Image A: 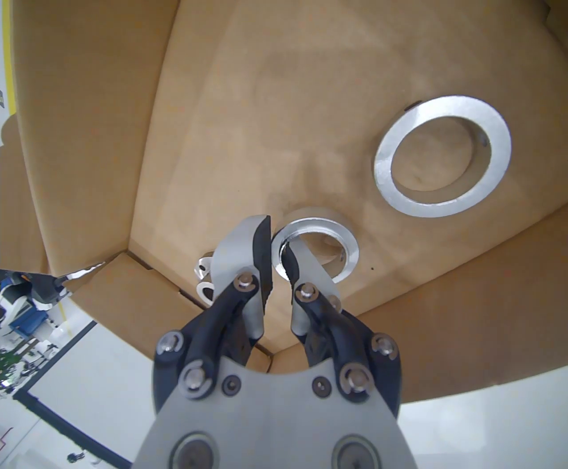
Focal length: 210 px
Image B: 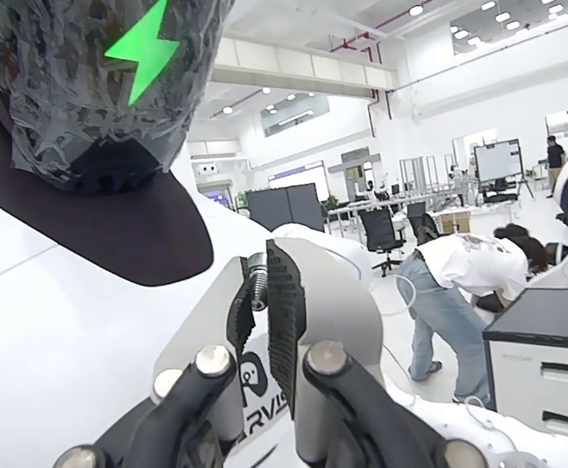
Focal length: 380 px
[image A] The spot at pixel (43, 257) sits 7 inches from the camera.
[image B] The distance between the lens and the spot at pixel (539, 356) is 33 inches.
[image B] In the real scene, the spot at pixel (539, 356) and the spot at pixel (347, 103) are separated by 258 inches, point to point.
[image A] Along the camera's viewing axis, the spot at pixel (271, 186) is 5 inches out.
